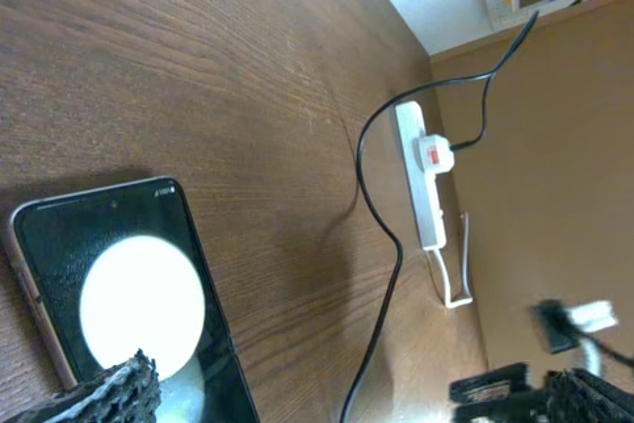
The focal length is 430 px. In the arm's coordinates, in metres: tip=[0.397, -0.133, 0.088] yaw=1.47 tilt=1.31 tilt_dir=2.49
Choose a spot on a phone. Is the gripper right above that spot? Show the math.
Phone: at (101, 243)
Spot straight below the gripper: (63, 410)
Error right in the picture ≈ -0.010 m, ignoring height (the point only appears right of the landing spot because of the viewpoint)
Error up in the picture ≈ 0.055 m
Picture right, in the arm's axes = (cos(yaw), sin(yaw)) = (cos(1.47), sin(1.47)) = (0.101, 0.995)
Picture up, in the arm's axes = (-sin(yaw), cos(yaw)) = (-0.995, 0.101)
Move = error right × picture right + error up × picture up = -0.010 × (0.101, 0.995) + 0.055 × (-0.995, 0.101) = (-0.056, -0.004) m
Target = tip + move = (0.397, -0.133) + (-0.056, -0.004) = (0.341, -0.137) m
Length of the move = √((-0.056)² + (-0.004)²) = 0.056 m
Lined up (within 0.02 m)? 0.056 ≥ 0.02, so no
